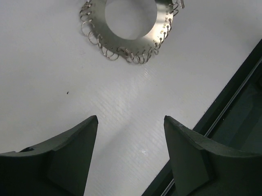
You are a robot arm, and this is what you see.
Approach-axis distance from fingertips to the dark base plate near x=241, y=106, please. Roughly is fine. 12 centimeters
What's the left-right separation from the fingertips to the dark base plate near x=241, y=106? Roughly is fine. right 23 centimeters
